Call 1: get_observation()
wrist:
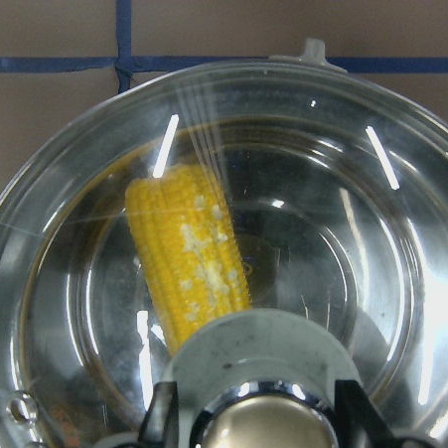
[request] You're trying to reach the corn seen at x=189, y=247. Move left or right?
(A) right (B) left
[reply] B
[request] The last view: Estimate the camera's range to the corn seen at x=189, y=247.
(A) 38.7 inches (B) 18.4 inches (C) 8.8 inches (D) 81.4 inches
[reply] C
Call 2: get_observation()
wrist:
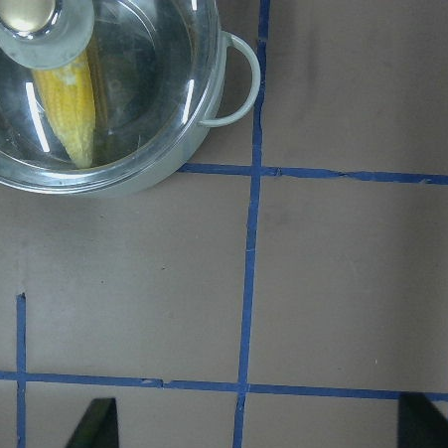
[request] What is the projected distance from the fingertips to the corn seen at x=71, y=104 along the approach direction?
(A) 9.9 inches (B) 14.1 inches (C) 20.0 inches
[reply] A
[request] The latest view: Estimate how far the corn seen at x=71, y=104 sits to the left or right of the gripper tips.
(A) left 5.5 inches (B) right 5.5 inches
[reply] A
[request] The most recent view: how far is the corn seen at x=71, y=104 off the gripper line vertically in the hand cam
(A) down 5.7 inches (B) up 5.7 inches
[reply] B
